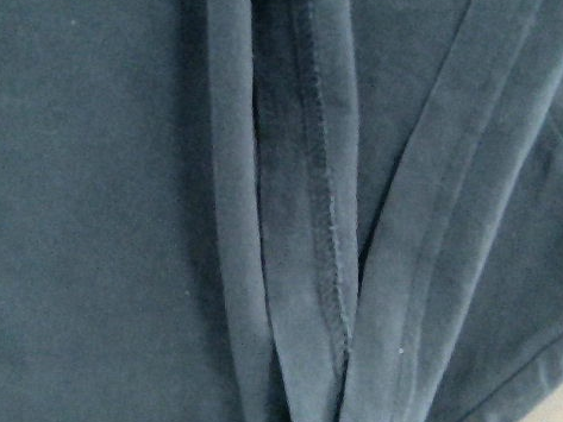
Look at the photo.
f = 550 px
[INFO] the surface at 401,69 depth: 17.9 cm.
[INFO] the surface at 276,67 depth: 16.7 cm.
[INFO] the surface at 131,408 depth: 16.2 cm.
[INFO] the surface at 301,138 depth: 16.6 cm.
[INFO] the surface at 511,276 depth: 18.2 cm.
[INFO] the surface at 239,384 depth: 16.3 cm.
